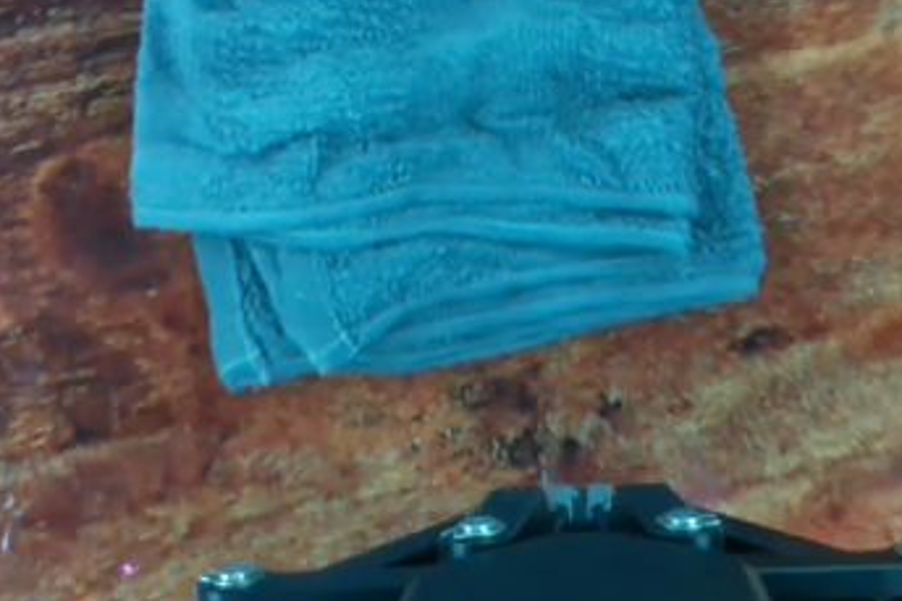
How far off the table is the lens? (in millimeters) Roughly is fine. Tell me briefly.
It's 408 mm up.
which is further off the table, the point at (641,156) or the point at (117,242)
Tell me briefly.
It's the point at (641,156).
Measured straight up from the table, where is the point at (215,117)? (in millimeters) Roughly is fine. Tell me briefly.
It's 32 mm up.
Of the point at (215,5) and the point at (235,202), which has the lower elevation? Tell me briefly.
The point at (235,202) is lower.
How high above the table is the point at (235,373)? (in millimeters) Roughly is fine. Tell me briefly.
It's 16 mm up.
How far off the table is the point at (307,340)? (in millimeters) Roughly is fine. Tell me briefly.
Its height is 32 mm.
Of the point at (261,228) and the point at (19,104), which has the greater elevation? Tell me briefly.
It's the point at (261,228).
